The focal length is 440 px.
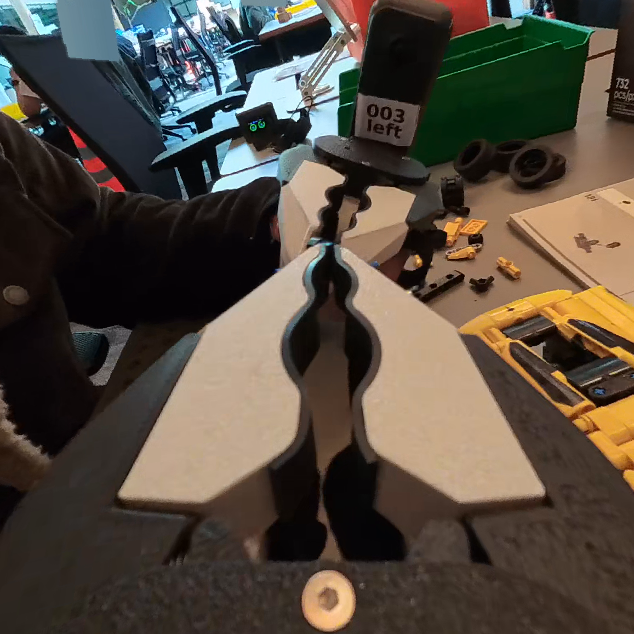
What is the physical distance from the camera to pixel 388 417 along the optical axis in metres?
0.077

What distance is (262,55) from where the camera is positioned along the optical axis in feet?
9.720

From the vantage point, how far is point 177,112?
4721 millimetres

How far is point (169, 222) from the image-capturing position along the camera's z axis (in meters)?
0.390

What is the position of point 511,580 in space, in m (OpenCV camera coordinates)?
(0.023, 0.030, 0.052)

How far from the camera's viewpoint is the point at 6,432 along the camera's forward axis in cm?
26.4

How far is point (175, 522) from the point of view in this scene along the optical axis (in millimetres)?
64

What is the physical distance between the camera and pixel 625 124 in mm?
472

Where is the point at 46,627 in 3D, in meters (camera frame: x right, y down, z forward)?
(-0.031, 0.035, 0.054)

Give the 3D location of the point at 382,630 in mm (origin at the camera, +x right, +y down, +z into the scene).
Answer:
(7, 33, 49)

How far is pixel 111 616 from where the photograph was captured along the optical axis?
5.1cm

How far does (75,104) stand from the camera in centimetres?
101.0
